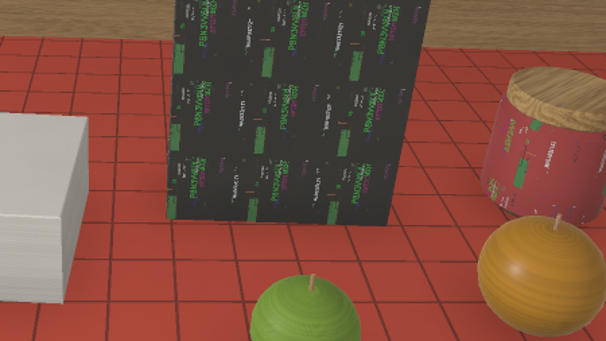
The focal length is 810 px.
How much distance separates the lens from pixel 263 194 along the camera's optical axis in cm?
57.8

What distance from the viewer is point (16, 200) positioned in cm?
46.4

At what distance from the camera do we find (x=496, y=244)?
510 mm

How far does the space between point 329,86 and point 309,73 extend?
0.056ft

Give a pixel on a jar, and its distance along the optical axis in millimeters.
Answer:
(555, 144), 595 millimeters

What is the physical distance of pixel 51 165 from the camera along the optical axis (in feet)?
1.646

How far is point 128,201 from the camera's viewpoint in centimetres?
59.1

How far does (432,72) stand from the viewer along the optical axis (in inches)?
34.08

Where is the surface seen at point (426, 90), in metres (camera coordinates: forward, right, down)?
(0.822, 0.120, -0.079)

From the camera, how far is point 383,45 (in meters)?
0.530

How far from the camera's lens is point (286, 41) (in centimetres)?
51.9

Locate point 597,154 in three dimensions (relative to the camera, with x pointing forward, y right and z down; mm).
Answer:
(599, 202, -12)
